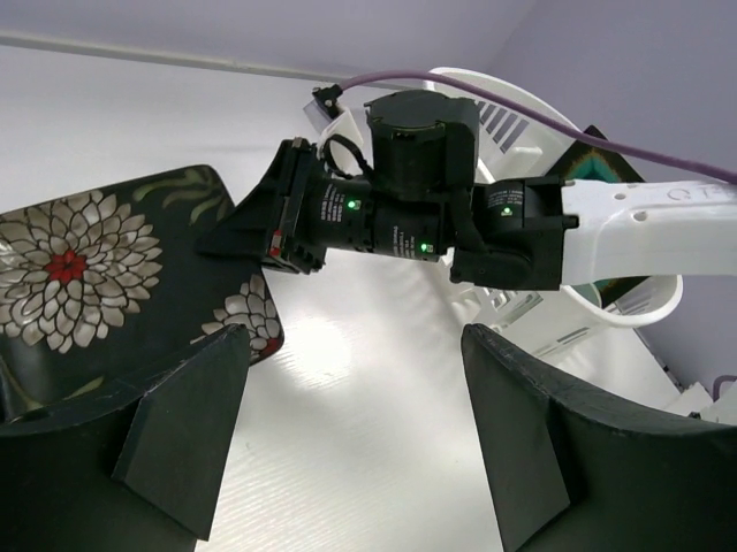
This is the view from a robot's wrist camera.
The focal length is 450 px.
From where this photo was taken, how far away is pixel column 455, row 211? 300 millimeters
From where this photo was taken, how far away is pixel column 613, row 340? 718 millimeters
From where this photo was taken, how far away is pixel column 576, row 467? 70 millimeters
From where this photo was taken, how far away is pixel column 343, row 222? 334 millimeters
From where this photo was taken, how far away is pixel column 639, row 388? 678 millimeters
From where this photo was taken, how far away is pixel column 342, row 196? 333 millimeters
